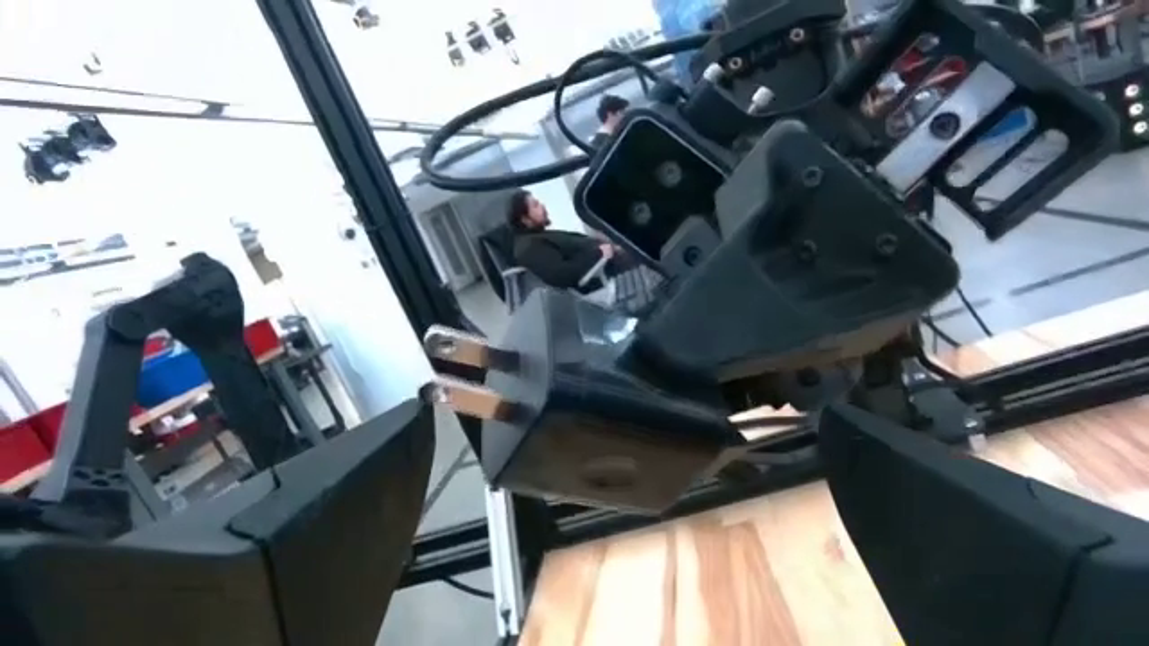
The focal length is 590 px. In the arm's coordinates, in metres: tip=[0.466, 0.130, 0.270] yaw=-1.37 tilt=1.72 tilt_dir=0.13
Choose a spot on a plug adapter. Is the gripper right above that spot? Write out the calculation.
Plug adapter: at (600, 440)
Spot straight below the gripper: below the picture
Offset right in the picture ≈ -0.007 m
Offset up in the picture ≈ 0.007 m
Picture right, in the arm's axes = (cos(yaw), sin(yaw)) = (cos(-1.37), sin(-1.37)) = (0.199, -0.980)
Picture up, in the arm's axes = (-sin(yaw), cos(yaw)) = (0.980, 0.199)
Move = offset right × picture right + offset up × picture up = -0.007 × (0.199, -0.980) + 0.007 × (0.980, 0.199) = (0.005, 0.008) m
Goal = tip + move = (0.466, 0.130) + (0.005, 0.008) = (0.471, 0.138) m
Length of the move = √(0.005² + 0.008²) = 0.009 m
Lined up (within 0.02 m)? 0.009 < 0.02, so yes
